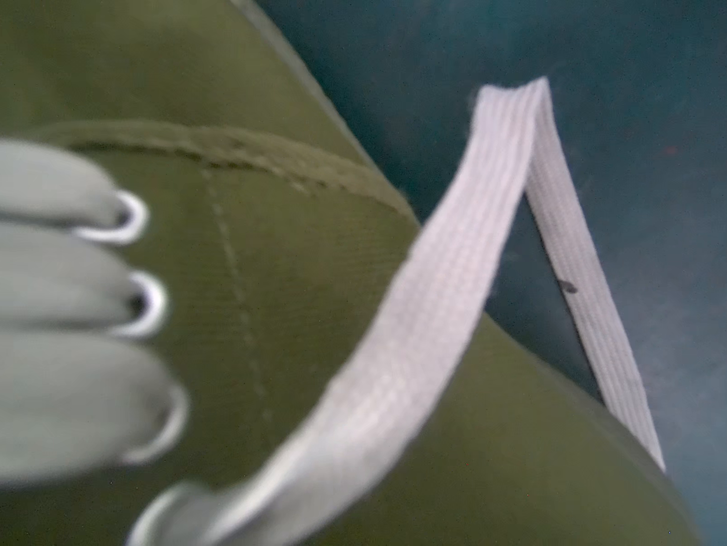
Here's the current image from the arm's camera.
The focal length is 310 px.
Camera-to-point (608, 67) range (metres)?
0.078 meters
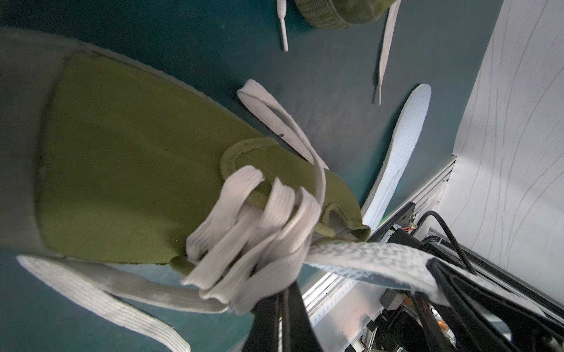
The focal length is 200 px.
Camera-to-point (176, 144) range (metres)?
0.108 meters
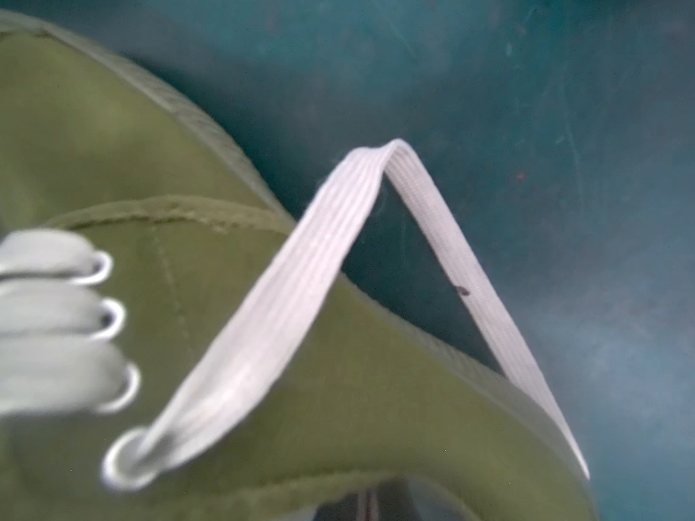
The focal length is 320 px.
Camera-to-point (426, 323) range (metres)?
0.131 meters
